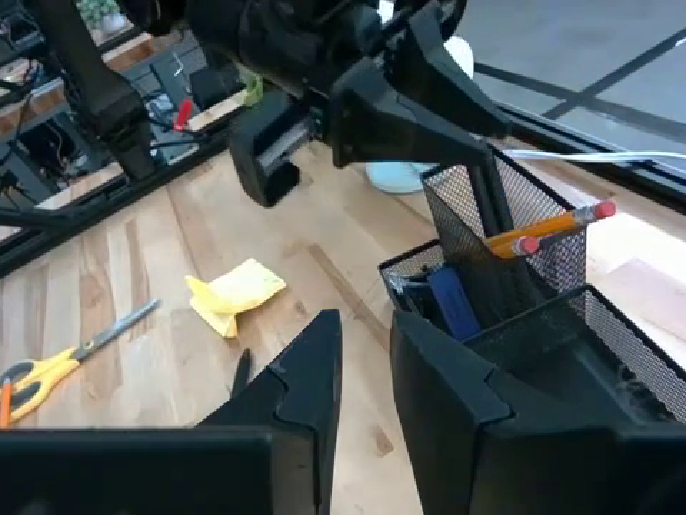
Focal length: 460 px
From where this photo was taken, how far away is the point at 679,398? A rough figure will do. Spell it out.
Answer:
Two hundred thirty-six millimetres.
How far back from the lens is the point at 429,352? A rough figure will do. Spell it out.
Answer:
Eighty-three millimetres.
Estimate the camera's range to the point at 528,405. A rough figure will do. Spell it out.
Answer:
Sixty-five millimetres.
